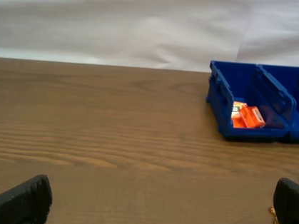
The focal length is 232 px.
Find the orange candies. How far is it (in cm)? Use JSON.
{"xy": [247, 116], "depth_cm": 39.2}
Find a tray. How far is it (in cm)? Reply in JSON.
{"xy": [220, 99], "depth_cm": 40.5}
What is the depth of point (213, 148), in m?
0.372
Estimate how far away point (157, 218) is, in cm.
26.4
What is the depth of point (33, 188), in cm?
8.9
